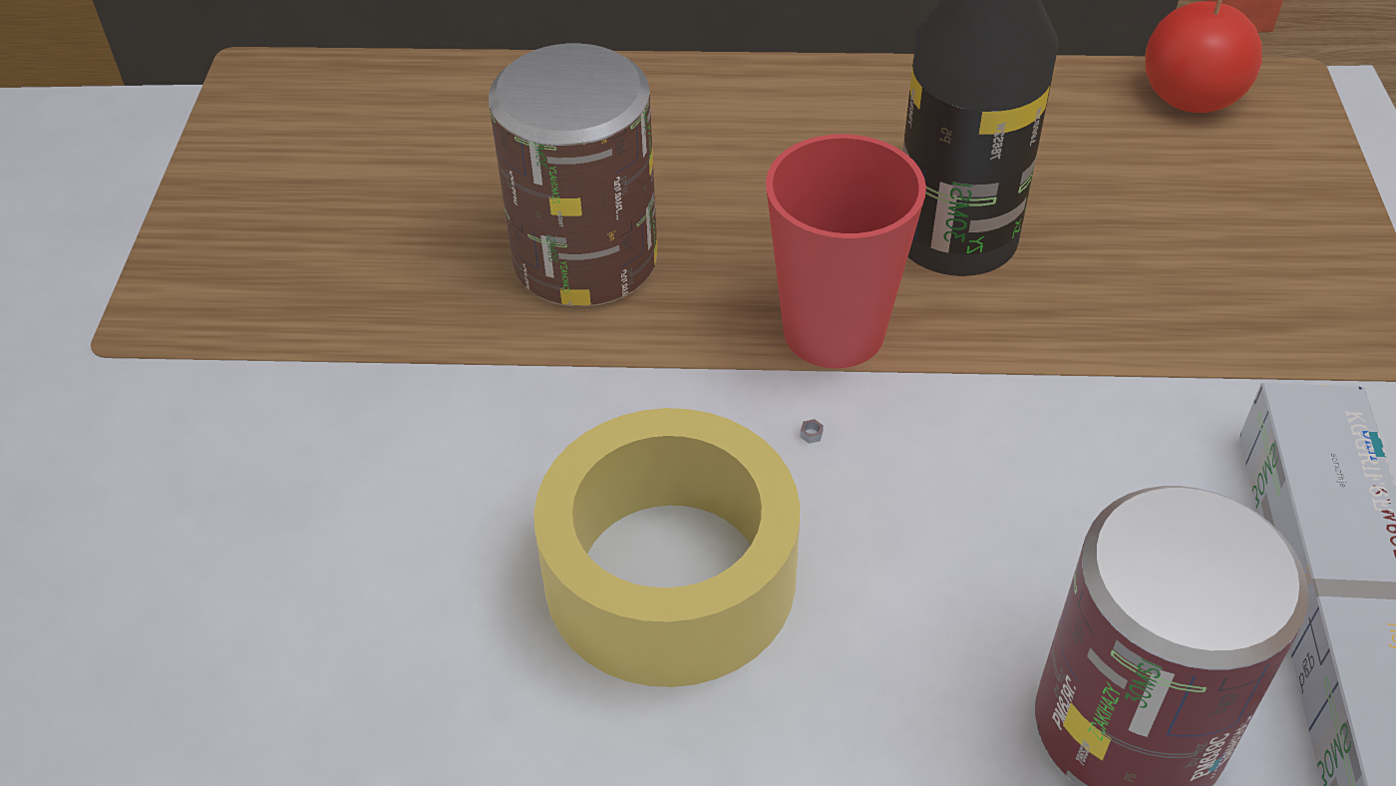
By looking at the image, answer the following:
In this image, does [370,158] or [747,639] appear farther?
[370,158]

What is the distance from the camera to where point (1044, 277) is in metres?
0.735

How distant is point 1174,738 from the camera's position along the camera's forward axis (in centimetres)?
50.0

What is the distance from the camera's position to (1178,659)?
0.467m

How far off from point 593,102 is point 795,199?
103 mm

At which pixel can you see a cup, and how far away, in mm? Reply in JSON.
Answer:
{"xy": [836, 268], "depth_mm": 636}

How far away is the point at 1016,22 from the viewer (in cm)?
64.0

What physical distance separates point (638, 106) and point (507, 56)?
0.778ft

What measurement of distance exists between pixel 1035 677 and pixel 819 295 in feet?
0.627

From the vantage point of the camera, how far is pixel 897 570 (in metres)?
0.620

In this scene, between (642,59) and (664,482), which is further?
(642,59)

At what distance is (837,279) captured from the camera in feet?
2.108

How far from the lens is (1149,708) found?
1.611ft

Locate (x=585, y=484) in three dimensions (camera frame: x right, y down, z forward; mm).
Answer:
(-46, 38, 599)

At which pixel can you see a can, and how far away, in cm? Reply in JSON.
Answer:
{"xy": [576, 173], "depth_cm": 65.7}

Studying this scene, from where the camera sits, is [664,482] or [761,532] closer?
[761,532]

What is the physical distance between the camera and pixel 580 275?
70.5 centimetres

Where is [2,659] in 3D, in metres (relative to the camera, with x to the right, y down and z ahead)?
(-0.286, 0.109, 0.597)

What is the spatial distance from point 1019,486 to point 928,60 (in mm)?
196
